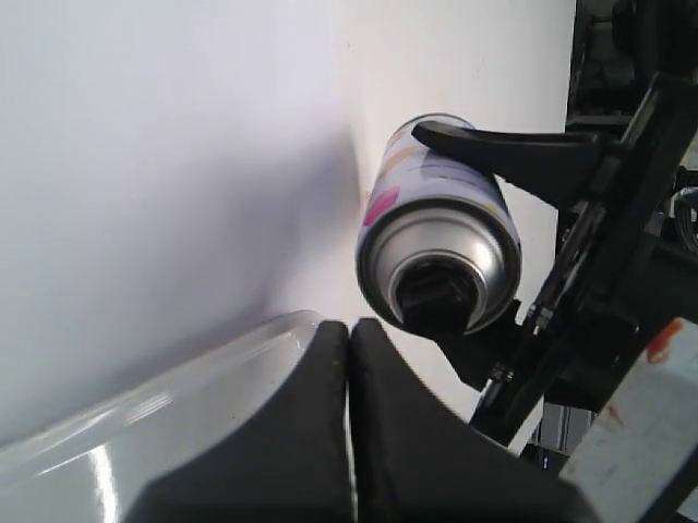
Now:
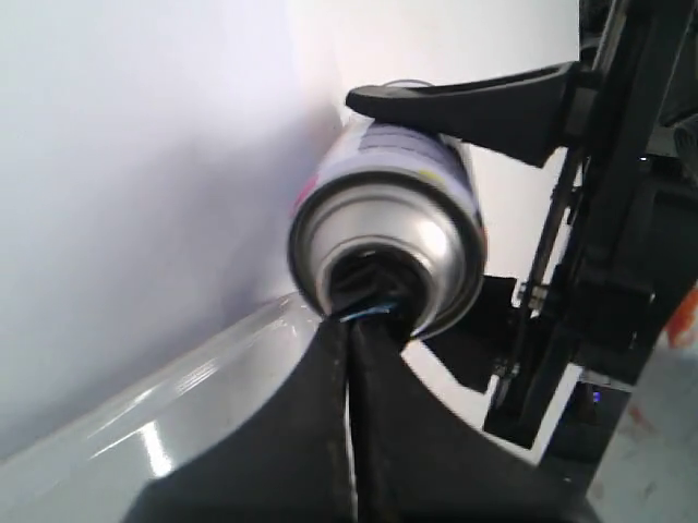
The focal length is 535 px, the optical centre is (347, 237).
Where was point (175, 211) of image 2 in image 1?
[217, 226]
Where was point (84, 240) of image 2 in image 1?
[146, 241]
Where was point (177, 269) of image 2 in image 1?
[211, 276]
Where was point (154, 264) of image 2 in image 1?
[195, 269]
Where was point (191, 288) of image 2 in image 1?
[220, 294]
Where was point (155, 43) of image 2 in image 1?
[223, 84]
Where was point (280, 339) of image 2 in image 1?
[285, 349]
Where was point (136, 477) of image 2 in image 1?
[154, 455]
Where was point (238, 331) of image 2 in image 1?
[252, 338]
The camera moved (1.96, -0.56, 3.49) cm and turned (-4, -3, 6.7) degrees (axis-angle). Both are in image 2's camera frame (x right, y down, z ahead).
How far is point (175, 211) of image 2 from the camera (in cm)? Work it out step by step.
Same point in image 1: (217, 226)
Lens distortion: small
With the camera's turn undone = (217, 226) rotated by (4, 3, -6.7) degrees = (243, 202)
Disparity in x = 243 - 175 = 68 px
Pixels from centre = 243 - 347 = -104 px
Depth = (focal length × move right - pixels from centre × move ahead) / disparity = (535 × 1.96 - (-104) × 3.49) / 68 = (1048.6 - (-362.96)) / 68 = 1411.56 / 68 = 20.8 cm
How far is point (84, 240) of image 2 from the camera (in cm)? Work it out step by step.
Same point in image 1: (146, 241)
Lens distortion: small
With the camera's turn undone = (146, 241) rotated by (4, 3, -6.7) degrees = (177, 225)
Disparity in x = 177 - 84 = 93 px
Pixels from centre = 177 - 347 = -170 px
Depth = (focal length × move right - pixels from centre × move ahead) / disparity = (535 × 1.96 - (-170) × 3.49) / 93 = (1048.6 - (-593.3)) / 93 = 1641.9 / 93 = 17.7 cm
